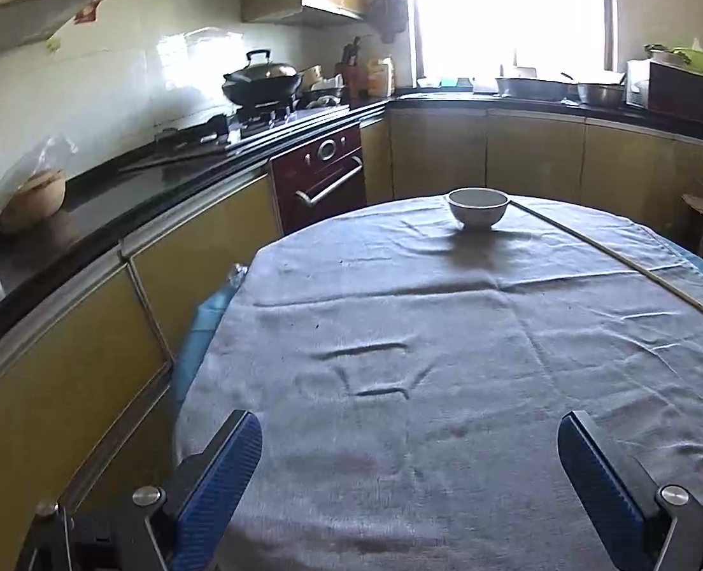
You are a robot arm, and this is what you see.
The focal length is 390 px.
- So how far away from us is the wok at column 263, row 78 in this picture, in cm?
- Depth: 115.6 cm.
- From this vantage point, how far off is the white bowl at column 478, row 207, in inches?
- 25.3 in from the camera.
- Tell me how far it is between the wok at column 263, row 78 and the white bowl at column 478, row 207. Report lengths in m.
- It comes to 0.919 m.
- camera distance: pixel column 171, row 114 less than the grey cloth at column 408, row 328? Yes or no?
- no
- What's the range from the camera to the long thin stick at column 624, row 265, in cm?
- 52.9 cm from the camera.
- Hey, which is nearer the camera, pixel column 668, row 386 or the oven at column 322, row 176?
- Looks like pixel column 668, row 386.
